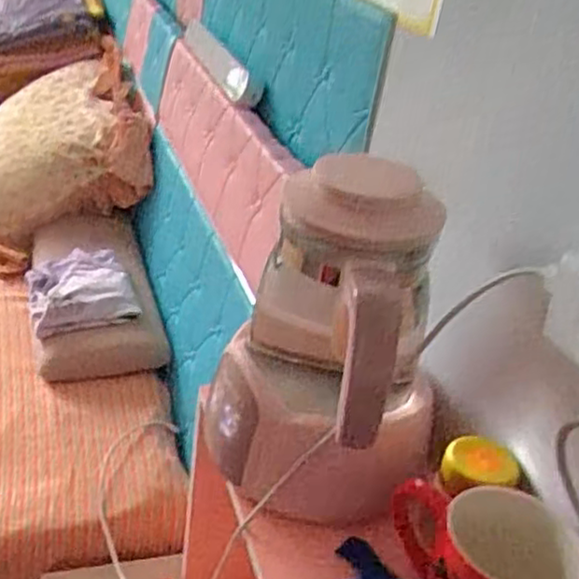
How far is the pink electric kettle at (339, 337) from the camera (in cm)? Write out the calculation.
Edge pixels: (337, 154), (311, 523)
Real span ≈ 27.6 cm
Span in the image = √((337 − 311)² + (523 − 154)²) = 370 px
Focal length ≈ 710 px
Depth = focal length × real span ÷ span in the image = 710 × 27.6 ÷ 370 = 53.0 cm
